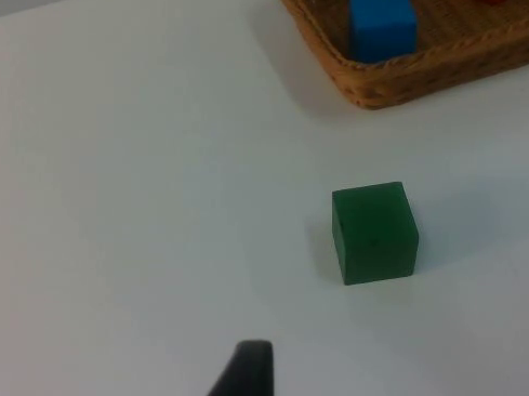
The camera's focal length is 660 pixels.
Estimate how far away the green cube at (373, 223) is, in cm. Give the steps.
Physical size: about 6.5 cm
Opposite edges: (368, 186), (382, 279)
Apparent size = sqrt((382 - 368)^2 + (279 - 186)^2) = 94 px
Distance from the camera = focal length * physical size / apparent size = 660 * 6.5 / 94 = 45.6 cm
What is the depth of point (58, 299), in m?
0.469
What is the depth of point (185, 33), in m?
0.662
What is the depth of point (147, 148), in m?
0.560
